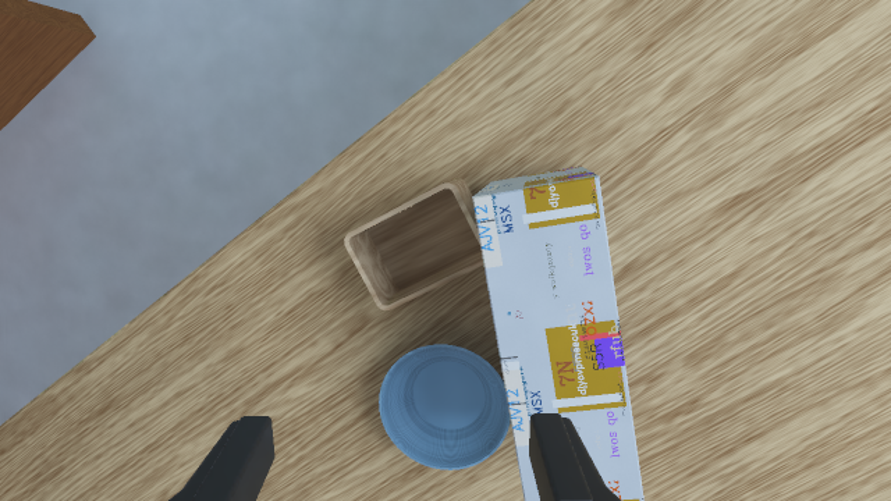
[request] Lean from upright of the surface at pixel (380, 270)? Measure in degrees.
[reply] 1
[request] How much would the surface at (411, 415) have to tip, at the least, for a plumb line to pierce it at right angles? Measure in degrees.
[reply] 44
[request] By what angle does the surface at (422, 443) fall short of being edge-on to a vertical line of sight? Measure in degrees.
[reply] 41
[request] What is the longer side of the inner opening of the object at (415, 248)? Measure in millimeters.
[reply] 76
